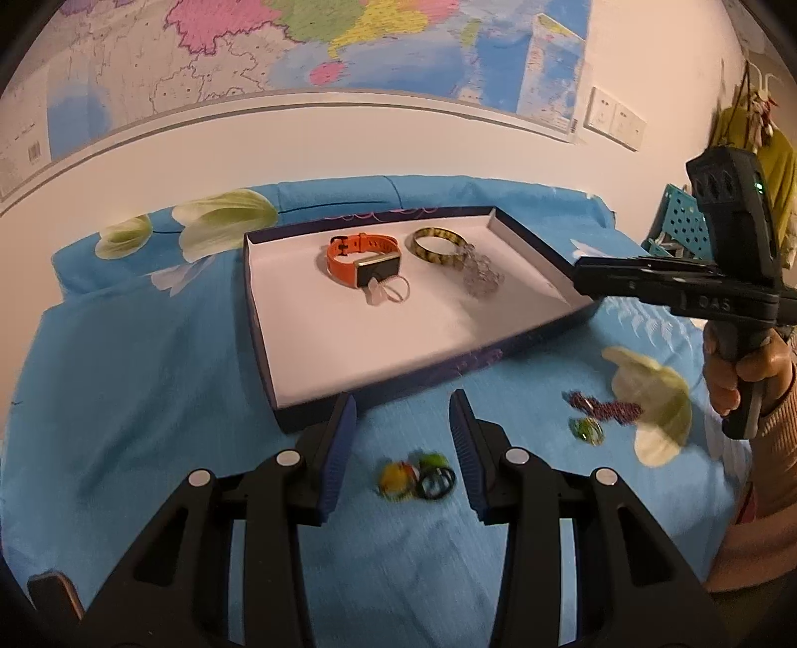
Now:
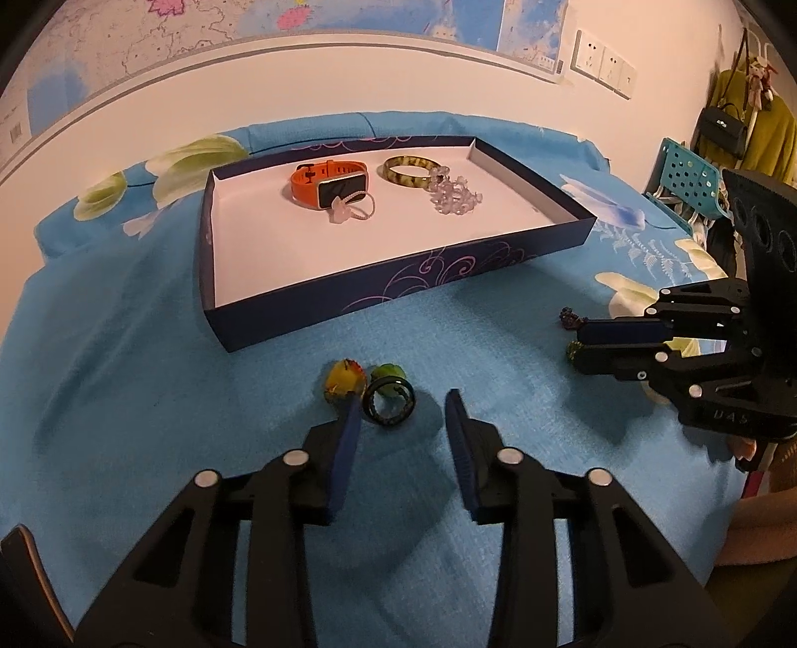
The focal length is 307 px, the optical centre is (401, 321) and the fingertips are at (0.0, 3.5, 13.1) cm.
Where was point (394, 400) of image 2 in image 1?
[437, 481]
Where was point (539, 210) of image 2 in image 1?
[554, 285]
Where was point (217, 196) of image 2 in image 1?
[251, 260]
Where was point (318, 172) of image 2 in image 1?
[350, 245]
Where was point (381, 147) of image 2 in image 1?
[409, 218]
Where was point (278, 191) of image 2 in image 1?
[312, 260]
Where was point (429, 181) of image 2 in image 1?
[455, 258]
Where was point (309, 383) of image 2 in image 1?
[364, 476]
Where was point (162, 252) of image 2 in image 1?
[200, 320]
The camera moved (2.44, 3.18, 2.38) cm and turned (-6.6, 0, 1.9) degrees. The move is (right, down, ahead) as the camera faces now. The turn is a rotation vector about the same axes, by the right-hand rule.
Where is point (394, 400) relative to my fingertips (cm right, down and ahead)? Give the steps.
Match in image 1: (437, 481)
Lens distortion: too large to triangulate
Depth ≈ 13.1 cm
Right of the camera = (x − centre x) × depth ÷ focal length = (394 − 401) × 13.1 ÷ 307 = -0.3 cm
Down from the camera = (y − centre y) × depth ÷ focal length = (400 − 321) × 13.1 ÷ 307 = 3.4 cm
Offset = (right, down, depth) − fingertips = (-0.3, 3.4, 13.1) − (0.0, 3.5, 13.1) = (-0.3, -0.1, 0.0) cm
Between the fingers? yes
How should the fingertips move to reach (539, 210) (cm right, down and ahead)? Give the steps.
Match in image 1: (554, 285)
Lens distortion: too large to triangulate
Depth ≈ 27.1 cm
Right of the camera ≈ 13.9 cm
Down from the camera ≈ -11.2 cm
Offset = (right, down, depth) − fingertips = (13.9, -11.2, 27.1) − (0.0, 3.5, 13.1) = (13.9, -14.7, 14.0) cm
Between the fingers? no
